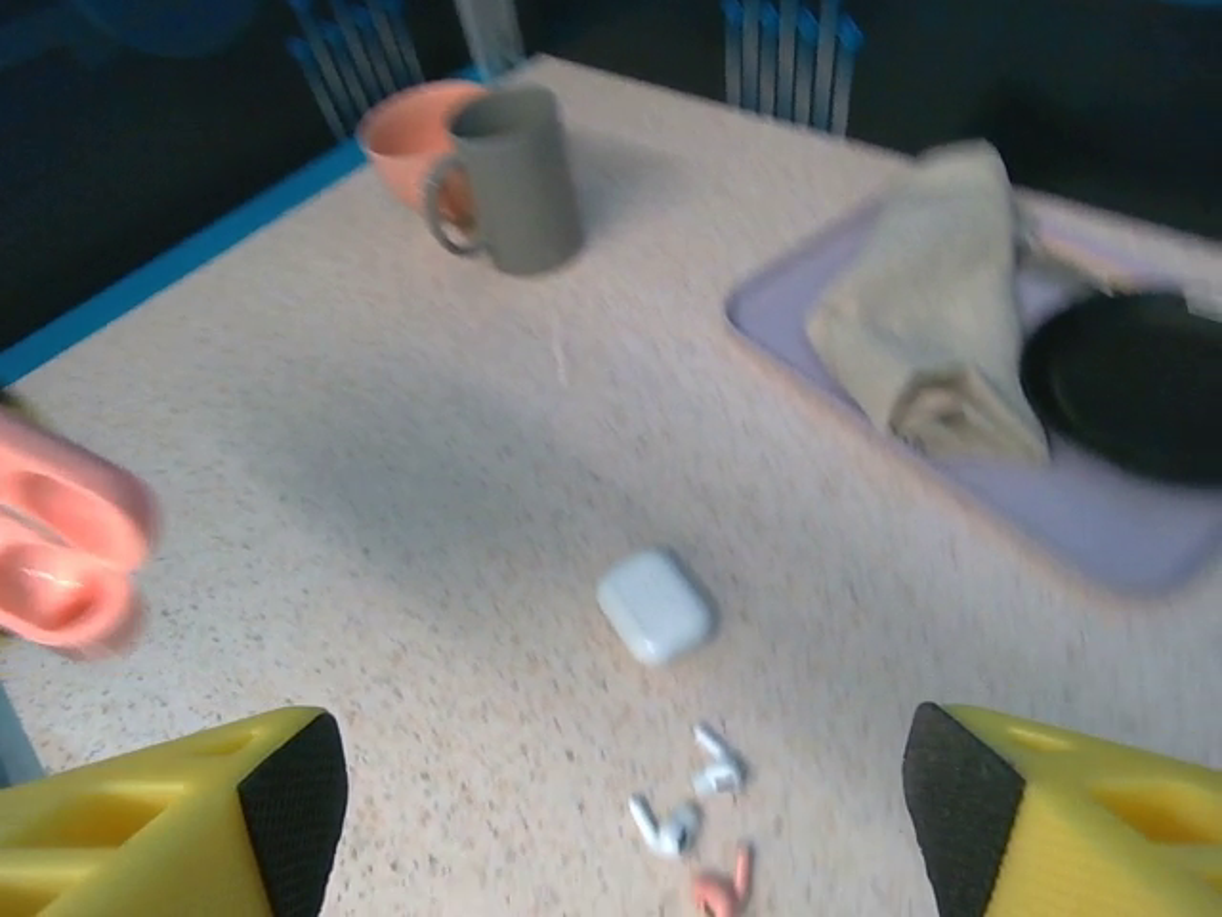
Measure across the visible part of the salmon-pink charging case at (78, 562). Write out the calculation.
Physical span ≈ 4.4 cm
Opposite edges: (78, 446), (78, 652)
Apparent span = 652 − 446 = 206 px
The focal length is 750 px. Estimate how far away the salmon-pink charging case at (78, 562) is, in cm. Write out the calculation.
Depth = focal length × physical span ÷ apparent span = 750 × 4.4 ÷ 206 = 16.0 cm
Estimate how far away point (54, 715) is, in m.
0.405
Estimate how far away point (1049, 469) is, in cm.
39.9
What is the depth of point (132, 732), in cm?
39.2
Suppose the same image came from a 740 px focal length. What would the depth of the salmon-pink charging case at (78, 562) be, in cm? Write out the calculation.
Depth = focal length × physical span ÷ apparent span = 740 × 4.4 ÷ 206 = 15.8 cm
